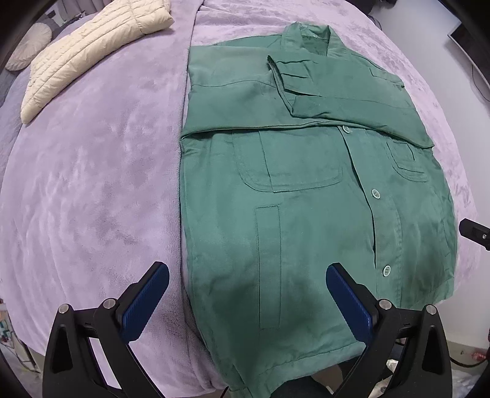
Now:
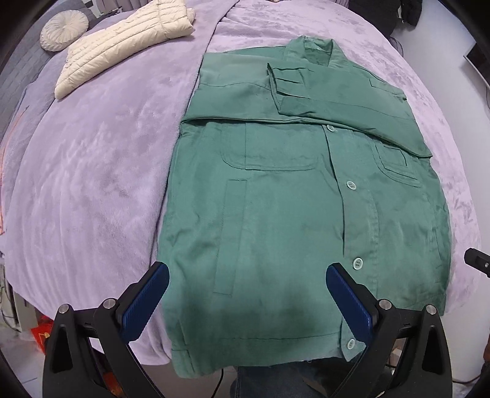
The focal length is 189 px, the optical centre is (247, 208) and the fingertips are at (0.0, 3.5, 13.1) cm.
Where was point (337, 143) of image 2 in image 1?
[355, 146]
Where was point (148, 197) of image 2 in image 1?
[163, 241]
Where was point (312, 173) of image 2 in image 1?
[341, 186]
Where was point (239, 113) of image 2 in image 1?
[250, 119]
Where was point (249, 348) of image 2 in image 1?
[299, 366]
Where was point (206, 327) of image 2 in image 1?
[259, 361]
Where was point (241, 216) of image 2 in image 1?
[278, 249]
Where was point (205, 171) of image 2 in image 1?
[226, 200]
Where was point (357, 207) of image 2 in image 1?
[384, 217]
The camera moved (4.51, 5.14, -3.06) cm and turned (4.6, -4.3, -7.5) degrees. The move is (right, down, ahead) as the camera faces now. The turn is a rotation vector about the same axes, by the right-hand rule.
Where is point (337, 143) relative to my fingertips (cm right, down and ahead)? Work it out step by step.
Same point in image 1: (355, 146)
Lens distortion: too large to triangulate
Estimated depth ≈ 25.7 cm
Right of the camera ≈ 14.0 cm
Down from the camera ≈ -10.1 cm
Offset = (right, down, depth) − fingertips = (14.0, -10.1, 25.7) − (0.0, 3.5, 13.1) = (14.0, -13.6, 12.6) cm
Between the fingers? no
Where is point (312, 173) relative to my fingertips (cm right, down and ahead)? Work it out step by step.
Same point in image 1: (341, 186)
Lens distortion: too large to triangulate
Estimated depth ≈ 23.0 cm
Right of the camera ≈ 8.5 cm
Down from the camera ≈ -4.5 cm
Offset = (right, down, depth) − fingertips = (8.5, -4.5, 23.0) − (0.0, 3.5, 13.1) = (8.5, -8.0, 9.9) cm
Between the fingers? no
